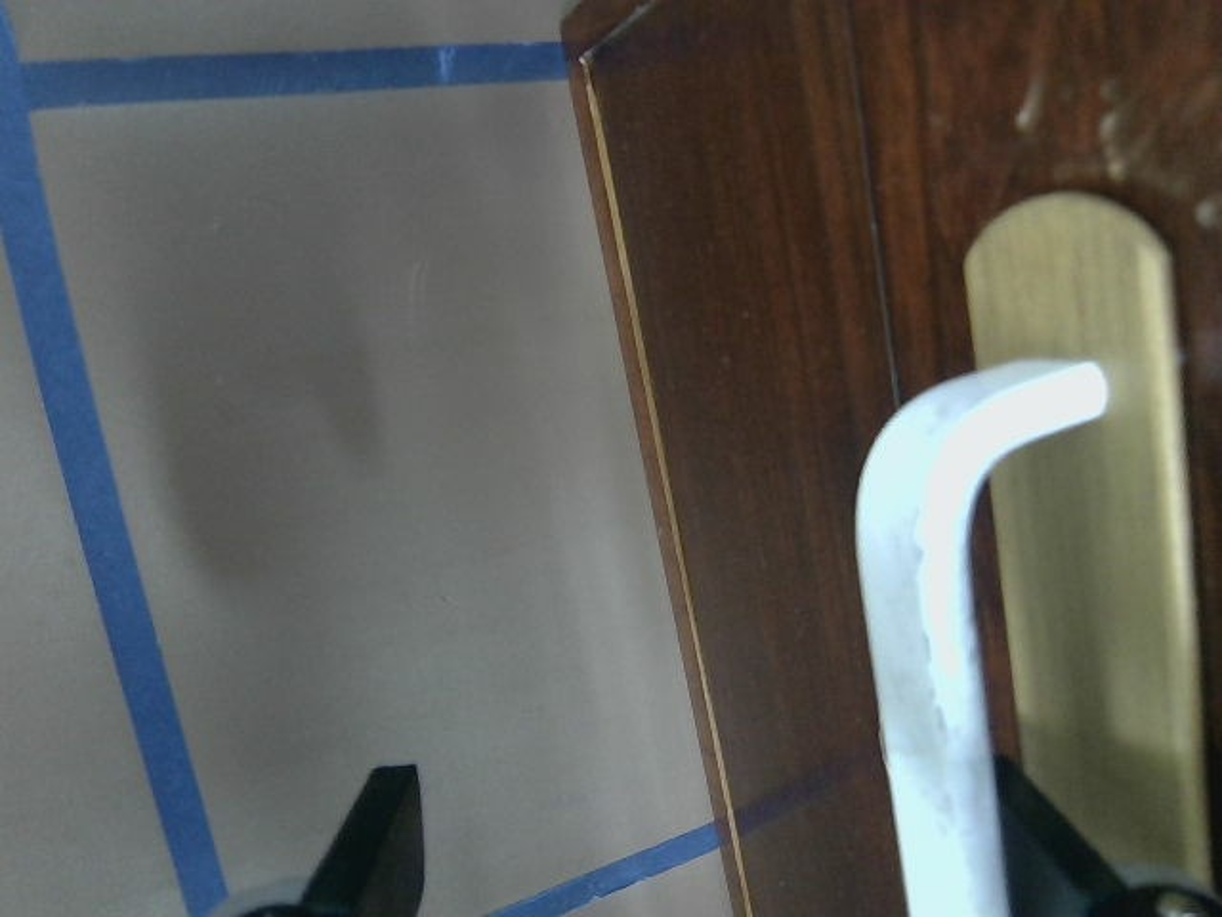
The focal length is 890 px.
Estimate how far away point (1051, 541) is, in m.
0.134
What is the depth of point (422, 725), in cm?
26.3
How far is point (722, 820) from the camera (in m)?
0.300
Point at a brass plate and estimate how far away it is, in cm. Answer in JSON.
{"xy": [1098, 631], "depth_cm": 13.0}
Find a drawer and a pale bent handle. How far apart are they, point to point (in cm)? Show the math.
Drawer: pixel (953, 115), depth ≈ 13.7 cm
Pale bent handle: pixel (938, 575), depth ≈ 12.2 cm
Gap across the image ≈ 6.9 cm
Depth gap = 13.7 - 12.2 = 1.5 cm
Distance = √(gap across the image² + depth gap²) = √(6.9² + 1.5²) = 7.1 cm
